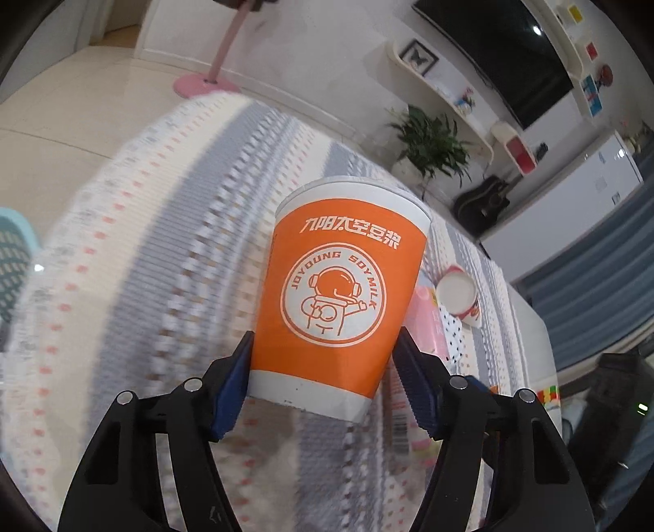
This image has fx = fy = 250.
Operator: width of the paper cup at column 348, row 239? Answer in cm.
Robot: 6
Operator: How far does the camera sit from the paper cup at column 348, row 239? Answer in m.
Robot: 0.10
